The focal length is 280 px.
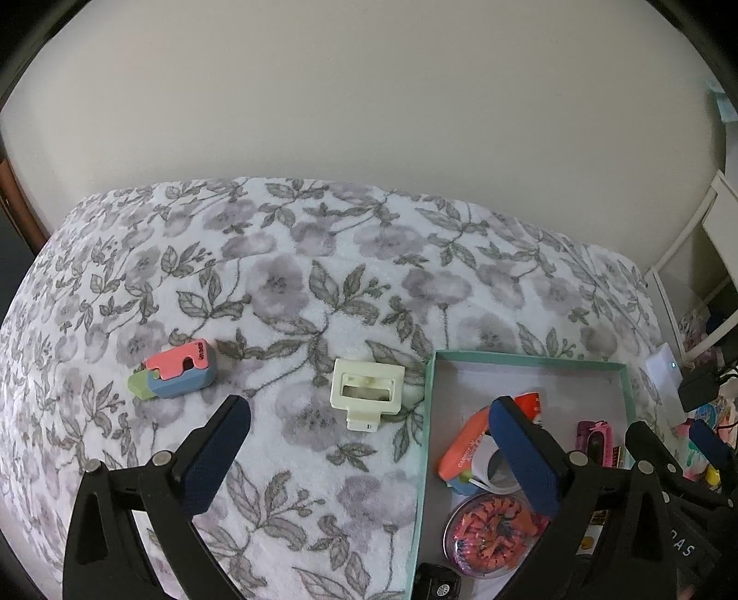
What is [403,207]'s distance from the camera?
342 millimetres

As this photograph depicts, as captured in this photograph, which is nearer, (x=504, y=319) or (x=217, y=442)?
(x=217, y=442)

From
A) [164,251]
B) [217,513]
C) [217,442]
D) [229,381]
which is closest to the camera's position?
[217,442]

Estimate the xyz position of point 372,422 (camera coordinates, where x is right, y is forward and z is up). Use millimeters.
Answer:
(3, 193, -75)

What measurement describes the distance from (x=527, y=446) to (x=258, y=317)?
9.45 inches

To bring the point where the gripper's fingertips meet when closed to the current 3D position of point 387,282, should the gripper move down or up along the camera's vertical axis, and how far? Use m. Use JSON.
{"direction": "up", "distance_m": 0.069}

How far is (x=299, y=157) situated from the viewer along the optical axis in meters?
0.36

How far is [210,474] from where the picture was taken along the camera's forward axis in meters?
0.07

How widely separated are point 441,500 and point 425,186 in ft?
1.23

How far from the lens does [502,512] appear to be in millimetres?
147

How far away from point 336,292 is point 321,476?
166 mm

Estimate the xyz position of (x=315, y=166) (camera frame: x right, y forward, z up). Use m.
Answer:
(-0.075, 0.366, 0.219)

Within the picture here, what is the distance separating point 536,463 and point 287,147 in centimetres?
43.7

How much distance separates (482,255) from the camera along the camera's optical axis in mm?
308

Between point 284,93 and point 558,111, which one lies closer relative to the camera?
point 558,111

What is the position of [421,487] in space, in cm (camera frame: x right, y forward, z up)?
(3.7, 16.6, -11.6)

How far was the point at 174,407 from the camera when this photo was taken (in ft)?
0.66

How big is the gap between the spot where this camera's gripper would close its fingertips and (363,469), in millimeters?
100

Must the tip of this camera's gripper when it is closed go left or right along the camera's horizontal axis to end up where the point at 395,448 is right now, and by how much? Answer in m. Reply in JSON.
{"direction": "right", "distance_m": 0.022}

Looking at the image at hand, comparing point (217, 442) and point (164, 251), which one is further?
point (164, 251)

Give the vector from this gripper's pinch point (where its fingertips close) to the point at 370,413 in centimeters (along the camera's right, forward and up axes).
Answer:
(0.2, 6.1, -3.3)

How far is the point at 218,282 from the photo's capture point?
268mm

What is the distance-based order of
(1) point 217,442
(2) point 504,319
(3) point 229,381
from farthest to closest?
(2) point 504,319 → (3) point 229,381 → (1) point 217,442

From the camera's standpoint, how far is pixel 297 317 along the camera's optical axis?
254 millimetres

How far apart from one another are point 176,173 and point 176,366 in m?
0.41

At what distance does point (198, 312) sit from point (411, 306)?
21.4 cm

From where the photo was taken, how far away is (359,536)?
0.16 metres
